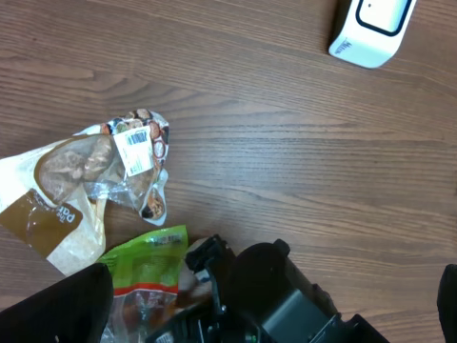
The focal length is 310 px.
What's the distance between the gripper's fingertips and the packet at pixel (42, 191), in inches? Number only. 13.3
